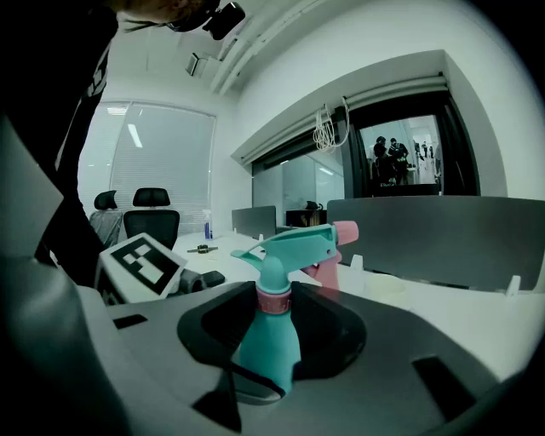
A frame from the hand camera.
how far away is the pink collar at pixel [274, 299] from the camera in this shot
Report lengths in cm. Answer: about 9.0 cm
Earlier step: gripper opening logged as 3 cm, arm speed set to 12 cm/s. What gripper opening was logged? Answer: The logged gripper opening was 3 cm.
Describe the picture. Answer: A teal and pink spray bottle stands in front of the gripper in a white office, with desks, dark partitions, chairs and a person leaning in at the left.
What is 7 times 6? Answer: 7 times 6 is 42.
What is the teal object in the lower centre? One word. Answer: Bottle
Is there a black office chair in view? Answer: Yes, a black office chair is on the left in the background.
